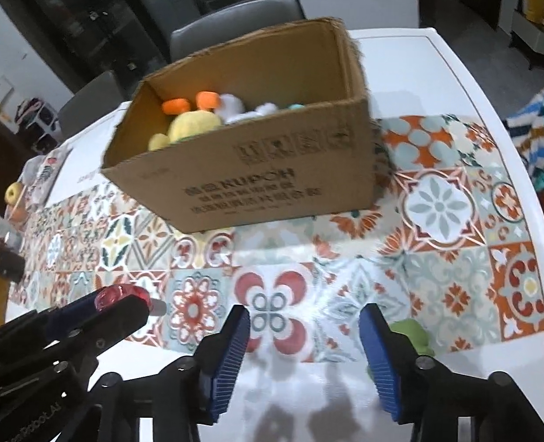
Taking the spot at <381, 416> as the reference, the spot at <168, 338> is farther away by 0.106 meters.
The spot at <239, 101> lies at roughly 0.303 meters from the camera.
From the viewpoint of this photo, the spot at <476, 275> is 0.198 meters away.
Measured from the camera, the spot at <214, 377> is 0.077 meters away.
